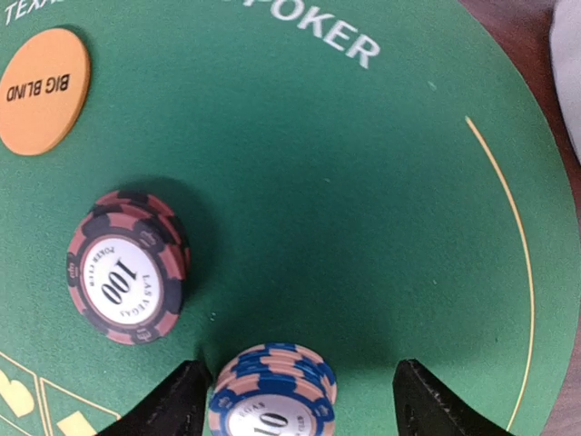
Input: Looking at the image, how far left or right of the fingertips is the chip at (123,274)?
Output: 0.049m left, more or less.
